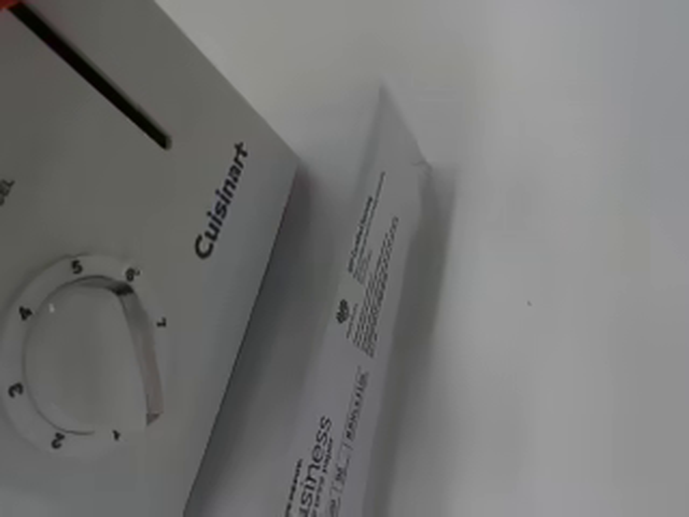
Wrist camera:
Q: please estimate depth for the round dial seen at <80, 356>
[centimetres] Answer in JSON.
A: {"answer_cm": 16.2}
Q: Please tell me the depth of the spot at pixel <130, 160> as seen from the camera. [centimetres] Answer in JSON.
A: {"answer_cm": 18.4}
Q: How do the spot at pixel <500, 199> and the spot at pixel <268, 373> compare, which is closer to the camera? Answer in JSON.
A: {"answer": "spot at pixel <268, 373>"}
